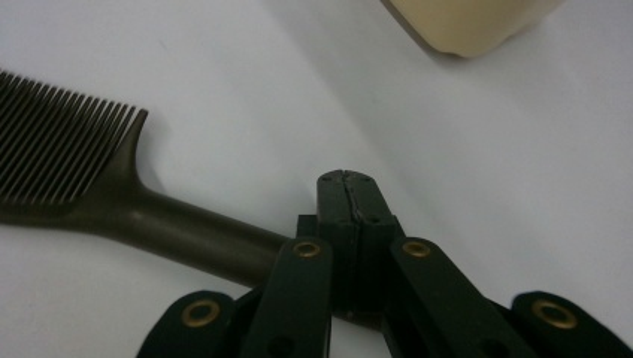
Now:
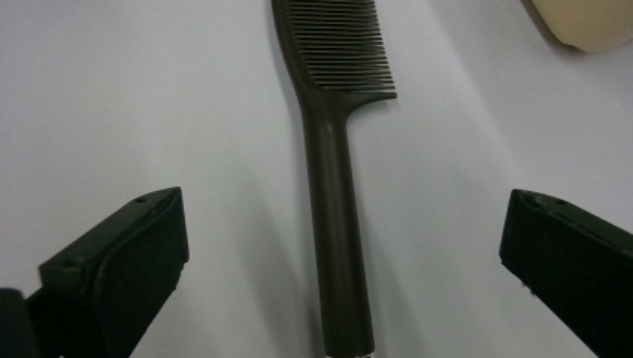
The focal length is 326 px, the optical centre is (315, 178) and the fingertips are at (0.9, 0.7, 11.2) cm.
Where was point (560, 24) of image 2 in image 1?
[429, 31]
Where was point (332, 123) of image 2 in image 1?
[133, 206]
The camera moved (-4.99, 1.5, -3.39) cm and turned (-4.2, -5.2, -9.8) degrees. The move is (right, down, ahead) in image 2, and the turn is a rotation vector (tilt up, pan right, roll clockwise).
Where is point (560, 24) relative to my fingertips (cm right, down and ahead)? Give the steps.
In image 1: (429, 31)
Lens distortion: small
With the camera's turn undone = (429, 31) rotated by (4.2, 5.2, 9.8) degrees = (496, 21)
Disparity in x = 496 − 560 = -64 px
Pixels from centre = 496 − 315 = 181 px
Depth = (focal length × move right − pixels from centre × move ahead) / disparity = (326 × (-4.99) − 181 × (-3.39)) / (-64) = (-1626.74 − (-613.59)) / (-64) = -1013.15 / (-64) = 15.8 cm
Right of the camera ≈ 12.0 cm
Down from the camera ≈ -7.6 cm
From the fingertips = (right, down, depth) − fingertips = (12.0, -7.6, 15.8) − (0.9, 0.7, 11.2) = (11.1, -8.3, 4.6) cm
Between the fingers? no
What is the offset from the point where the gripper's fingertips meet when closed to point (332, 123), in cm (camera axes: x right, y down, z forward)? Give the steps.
In image 1: (133, 206)
Lens distortion: small
With the camera's turn undone = (133, 206) rotated by (4.2, 5.2, 9.8) degrees = (170, 154)
Disparity in x = 170 − 332 = -162 px
Pixels from centre = 170 − 315 = -145 px
Depth = (focal length × move right − pixels from centre × move ahead) / disparity = (326 × (-4.99) − (-145) × (-3.39)) / (-162) = (-1626.74 − 491.55) / (-162) = -2118.29 / (-162) = 13.1 cm
Right of the camera = (x − centre x) × depth / focal length = (332 − 315) × 13.1 / 326 = 0.7 cm
Down from the camera = (y − centre y) × depth / focal length = (123 − 178) × 13.1 / 326 = -2.2 cm
From the fingertips = (right, down, depth) − fingertips = (0.7, -2.2, 13.1) − (0.9, 0.7, 11.2) = (-0.2, -2.9, 1.9) cm
Between the fingers? no
